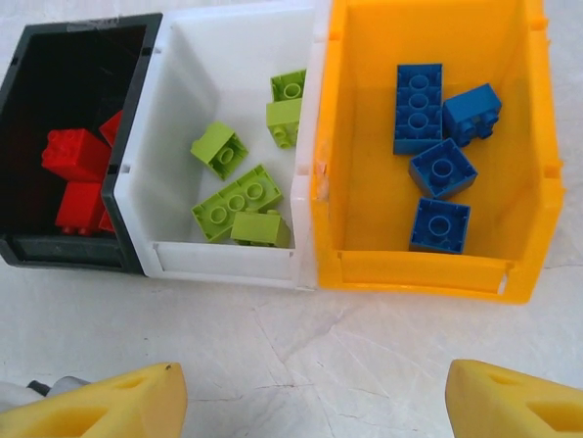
### For a person standing where the camera is and facing the same way, which hand, left or right, is farther from the orange container at (492,41)?
left

### With x growing to the right, is centre_x minus the blue lego at (470,113)'s x greater than zero?
no

### Which side of the lime green lego at (218,149) is the inner side, facing the blue lego at (470,113), in the image, right or left?
right

### Would a small move of the gripper to the camera's left take it farther from the lime green lego at (218,149)?
no

